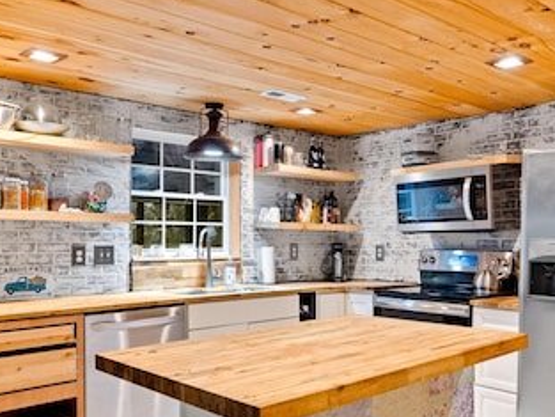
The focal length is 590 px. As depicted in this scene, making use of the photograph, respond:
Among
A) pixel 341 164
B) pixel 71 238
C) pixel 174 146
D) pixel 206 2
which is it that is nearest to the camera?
pixel 206 2

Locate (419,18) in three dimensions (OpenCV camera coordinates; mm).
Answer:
(671, -885, 2876)

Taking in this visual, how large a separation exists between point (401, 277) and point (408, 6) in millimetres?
3211

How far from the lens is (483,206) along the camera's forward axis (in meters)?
4.62

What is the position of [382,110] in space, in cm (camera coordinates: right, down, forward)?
(85, -78, 489)

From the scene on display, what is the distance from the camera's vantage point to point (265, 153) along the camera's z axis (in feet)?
17.1

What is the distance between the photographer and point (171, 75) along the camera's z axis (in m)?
3.84

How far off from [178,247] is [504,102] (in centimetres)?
281

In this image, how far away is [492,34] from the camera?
3.09 m

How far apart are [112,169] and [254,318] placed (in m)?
1.52

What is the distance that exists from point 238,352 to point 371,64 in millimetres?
2220

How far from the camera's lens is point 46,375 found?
3340mm

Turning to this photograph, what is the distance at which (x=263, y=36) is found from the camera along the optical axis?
10.2 feet

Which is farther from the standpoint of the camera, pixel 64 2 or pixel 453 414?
pixel 64 2

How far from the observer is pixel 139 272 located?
4.57 metres

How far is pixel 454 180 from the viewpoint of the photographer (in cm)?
479

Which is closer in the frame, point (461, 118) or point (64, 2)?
point (64, 2)

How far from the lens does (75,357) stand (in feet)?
11.3

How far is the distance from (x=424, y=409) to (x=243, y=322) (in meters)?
2.30

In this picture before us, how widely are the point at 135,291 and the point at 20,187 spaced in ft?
3.72

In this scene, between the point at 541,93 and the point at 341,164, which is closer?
the point at 541,93

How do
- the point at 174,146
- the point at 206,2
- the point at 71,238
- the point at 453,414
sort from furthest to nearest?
the point at 174,146
the point at 71,238
the point at 206,2
the point at 453,414

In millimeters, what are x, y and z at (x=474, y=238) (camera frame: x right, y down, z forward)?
(1643, 261, 4922)
